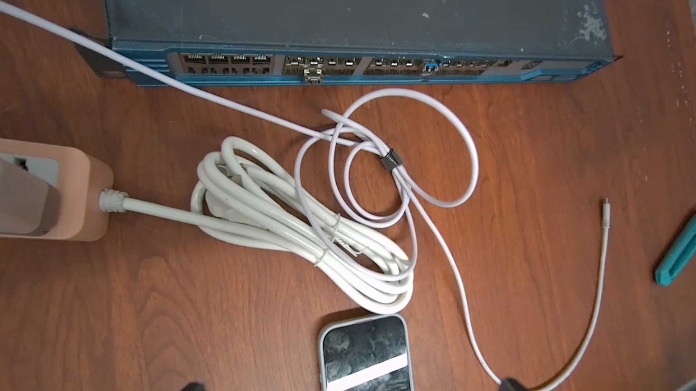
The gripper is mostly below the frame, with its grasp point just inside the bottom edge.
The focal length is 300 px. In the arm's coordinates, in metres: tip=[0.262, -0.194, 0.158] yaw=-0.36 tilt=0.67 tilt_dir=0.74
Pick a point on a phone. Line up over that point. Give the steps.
Phone: at (366, 369)
Going straight down, the gripper lands at: (291, 309)
Gap right in the picture ≈ 0.057 m
Gap up in the picture ≈ -0.045 m
Picture right, in the arm's axes = (cos(yaw), sin(yaw)) = (cos(-0.36), sin(-0.36)) = (0.936, -0.352)
Picture up, in the arm's axes = (-sin(yaw), cos(yaw)) = (0.352, 0.936)
Move = gap right * picture right + gap up * picture up = 0.057 * (0.936, -0.352) + (-0.045) * (0.352, 0.936) = (0.038, -0.062) m
New position = tip + move = (0.262, -0.194) + (0.038, -0.062) = (0.300, -0.256) m
Length of the move = sqrt(0.038^2 + (-0.062)^2) = 0.073 m
Lined up before the move (within 0.02 m)? 0.073 >= 0.02, so no
